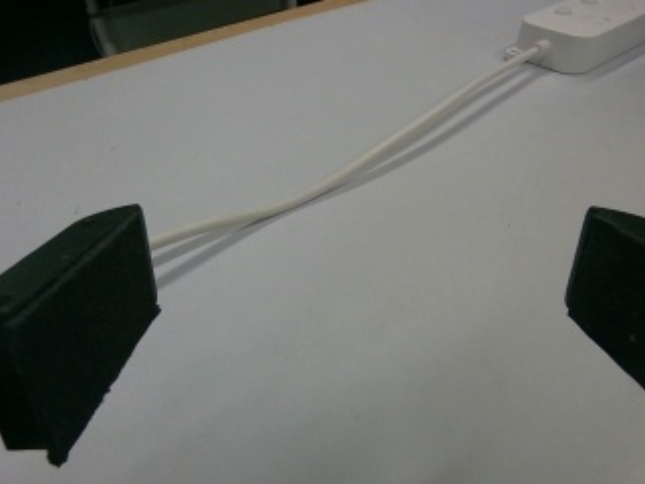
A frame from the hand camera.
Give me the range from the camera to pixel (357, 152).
29.6 cm
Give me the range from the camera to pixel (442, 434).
15.5 cm
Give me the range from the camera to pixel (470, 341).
18.3 cm
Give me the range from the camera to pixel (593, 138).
29.3 cm
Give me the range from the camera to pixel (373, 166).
28.1 cm
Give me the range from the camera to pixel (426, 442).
15.3 cm
